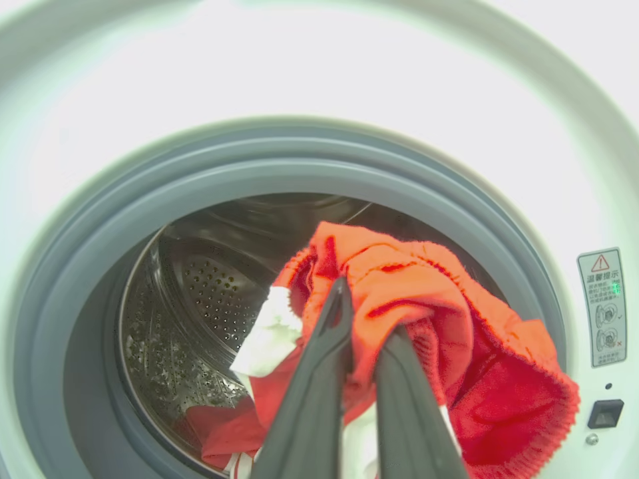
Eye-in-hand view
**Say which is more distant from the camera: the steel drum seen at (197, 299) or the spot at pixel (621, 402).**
the steel drum seen at (197, 299)

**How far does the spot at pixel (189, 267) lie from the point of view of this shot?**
56.5 centimetres

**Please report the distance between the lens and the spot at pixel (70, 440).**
19.8 centimetres

